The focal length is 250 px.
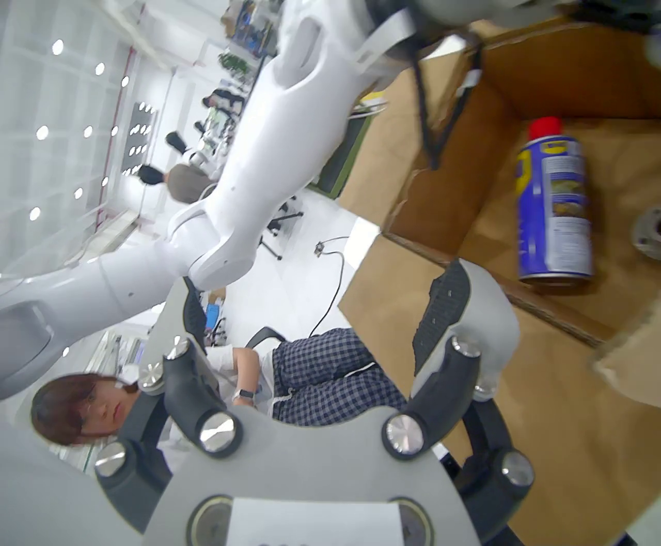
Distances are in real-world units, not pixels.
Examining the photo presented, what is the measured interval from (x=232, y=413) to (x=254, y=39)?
651.8 centimetres

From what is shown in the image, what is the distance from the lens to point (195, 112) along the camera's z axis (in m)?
5.224

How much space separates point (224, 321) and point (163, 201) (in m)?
3.280

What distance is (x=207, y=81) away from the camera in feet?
16.817

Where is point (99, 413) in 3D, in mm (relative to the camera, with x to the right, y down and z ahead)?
(-576, 390, 597)

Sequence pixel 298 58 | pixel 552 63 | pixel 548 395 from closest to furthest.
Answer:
pixel 548 395, pixel 298 58, pixel 552 63

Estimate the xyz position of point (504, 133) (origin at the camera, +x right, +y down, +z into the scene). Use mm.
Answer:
(263, -187, 336)

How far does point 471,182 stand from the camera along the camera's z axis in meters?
0.347

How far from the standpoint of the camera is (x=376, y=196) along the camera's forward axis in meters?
0.352

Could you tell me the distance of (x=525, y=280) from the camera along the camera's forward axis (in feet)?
0.845

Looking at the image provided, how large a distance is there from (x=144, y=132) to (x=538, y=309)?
22.809 ft

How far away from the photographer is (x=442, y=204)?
345 millimetres

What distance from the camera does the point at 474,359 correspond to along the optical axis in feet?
0.220

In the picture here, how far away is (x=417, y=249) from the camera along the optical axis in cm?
27.7

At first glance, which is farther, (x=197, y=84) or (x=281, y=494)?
(x=197, y=84)

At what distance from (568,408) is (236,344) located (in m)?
3.378

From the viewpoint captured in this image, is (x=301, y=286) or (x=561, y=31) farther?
(x=301, y=286)

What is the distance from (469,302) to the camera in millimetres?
76

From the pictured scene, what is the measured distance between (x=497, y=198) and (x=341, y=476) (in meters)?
0.418

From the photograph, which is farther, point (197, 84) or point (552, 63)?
point (197, 84)

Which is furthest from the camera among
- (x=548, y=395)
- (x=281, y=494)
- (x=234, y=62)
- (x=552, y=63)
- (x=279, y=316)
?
(x=234, y=62)

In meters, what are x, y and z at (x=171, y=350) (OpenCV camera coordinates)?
(-0.048, 0.028, 0.077)

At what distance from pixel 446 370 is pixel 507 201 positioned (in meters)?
0.375
